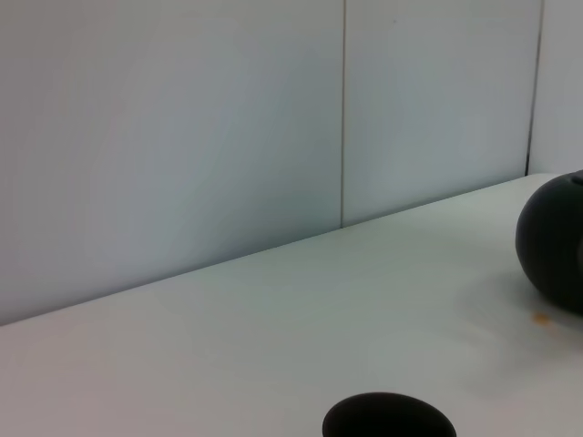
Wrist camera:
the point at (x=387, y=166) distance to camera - 64 cm.
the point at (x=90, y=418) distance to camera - 28 cm.
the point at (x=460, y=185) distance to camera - 75 cm.
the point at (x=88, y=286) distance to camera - 44 cm.
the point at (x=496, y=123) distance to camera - 78 cm.
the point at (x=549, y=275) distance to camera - 37 cm.
